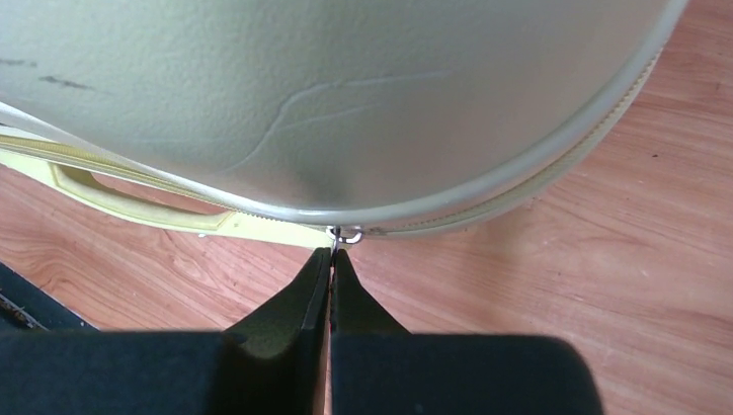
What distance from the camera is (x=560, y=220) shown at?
218 mm

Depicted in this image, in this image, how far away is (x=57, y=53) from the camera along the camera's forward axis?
6.9 cm

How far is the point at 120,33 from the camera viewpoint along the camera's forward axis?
0.066 m

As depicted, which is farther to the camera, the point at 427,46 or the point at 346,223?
the point at 346,223

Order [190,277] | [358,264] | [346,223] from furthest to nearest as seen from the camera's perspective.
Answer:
1. [190,277]
2. [358,264]
3. [346,223]

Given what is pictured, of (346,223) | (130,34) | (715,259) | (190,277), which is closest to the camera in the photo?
(130,34)

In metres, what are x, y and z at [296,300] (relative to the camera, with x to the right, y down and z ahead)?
(-0.016, 0.021, 0.097)

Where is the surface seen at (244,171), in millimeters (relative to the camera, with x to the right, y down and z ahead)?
(-26, -8, 92)

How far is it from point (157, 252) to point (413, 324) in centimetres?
18.6

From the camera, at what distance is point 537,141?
0.318ft

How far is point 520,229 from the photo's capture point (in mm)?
224

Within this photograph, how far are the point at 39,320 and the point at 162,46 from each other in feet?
1.236

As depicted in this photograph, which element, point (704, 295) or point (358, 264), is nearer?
point (704, 295)

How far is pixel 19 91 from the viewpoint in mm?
76

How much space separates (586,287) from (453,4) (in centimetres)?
18.4

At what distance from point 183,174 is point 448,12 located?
0.209ft

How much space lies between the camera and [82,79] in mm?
73

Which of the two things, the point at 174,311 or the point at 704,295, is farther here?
the point at 174,311

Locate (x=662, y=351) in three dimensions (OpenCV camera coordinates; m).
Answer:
(0.133, 0.065, 0.200)

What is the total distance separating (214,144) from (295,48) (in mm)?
27

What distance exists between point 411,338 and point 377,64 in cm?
5.2

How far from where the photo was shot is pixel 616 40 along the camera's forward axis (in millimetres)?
86

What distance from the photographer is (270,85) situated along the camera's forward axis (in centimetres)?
7.4
